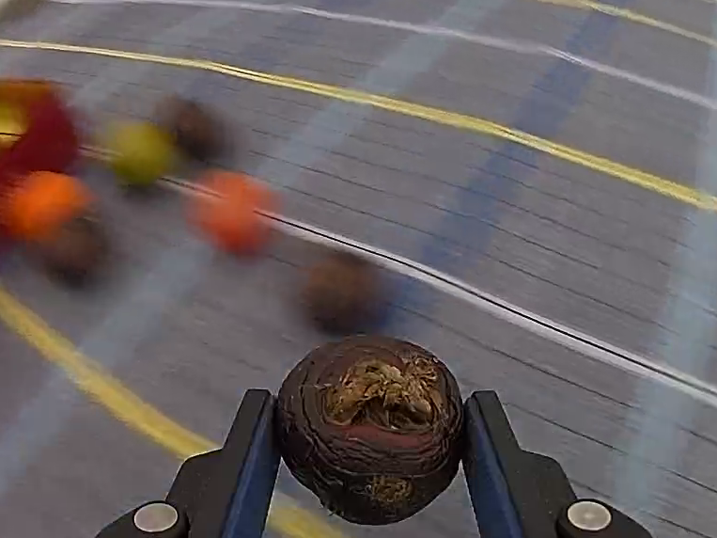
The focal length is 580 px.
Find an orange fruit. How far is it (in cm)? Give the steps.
Pixel: (233, 208)
Edges: (195, 199), (270, 224)
Span in pixels = sqrt((270 - 195)**2 + (224 - 199)**2) = 79 px
True span ~ 3.5 cm
Depth = focal length * true span / span in pixels = 580 * 3.5 / 79 = 25.7 cm
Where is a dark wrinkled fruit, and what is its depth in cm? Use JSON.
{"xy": [369, 411], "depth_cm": 10.4}
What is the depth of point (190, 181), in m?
0.298
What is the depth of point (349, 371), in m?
0.108
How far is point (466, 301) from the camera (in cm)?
22.5
